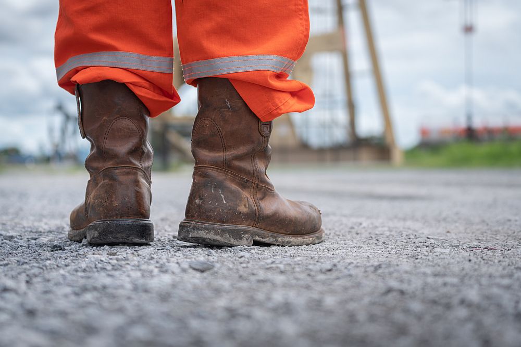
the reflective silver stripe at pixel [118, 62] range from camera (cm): 103.8
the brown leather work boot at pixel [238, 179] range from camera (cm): 106.9
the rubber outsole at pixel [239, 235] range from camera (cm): 104.6
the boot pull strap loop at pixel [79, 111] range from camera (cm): 109.8
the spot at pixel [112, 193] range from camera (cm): 105.8
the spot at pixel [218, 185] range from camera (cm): 105.8
